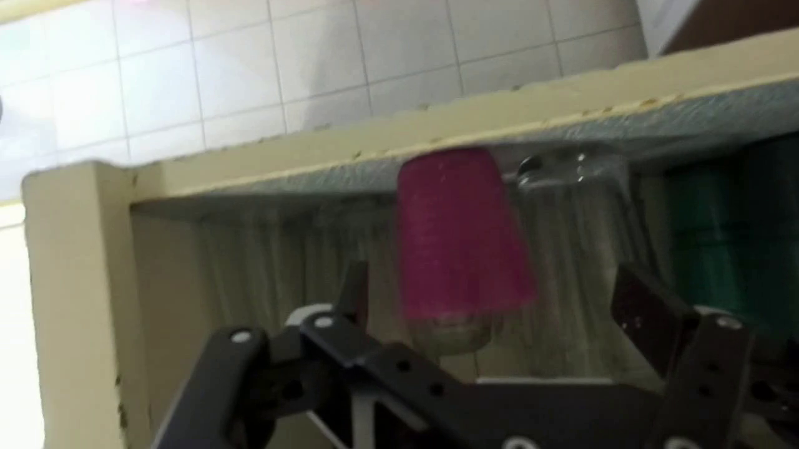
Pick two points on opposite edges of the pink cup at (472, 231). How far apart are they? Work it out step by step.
Physical size ≈ 6.7 cm
Edge pixels: (398, 238), (519, 228)
Size in pixels = sqrt((519 - 398)^2 + (238 - 228)^2) = 121 px
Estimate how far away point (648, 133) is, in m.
0.270
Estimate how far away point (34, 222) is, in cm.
24.0
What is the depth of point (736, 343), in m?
0.105
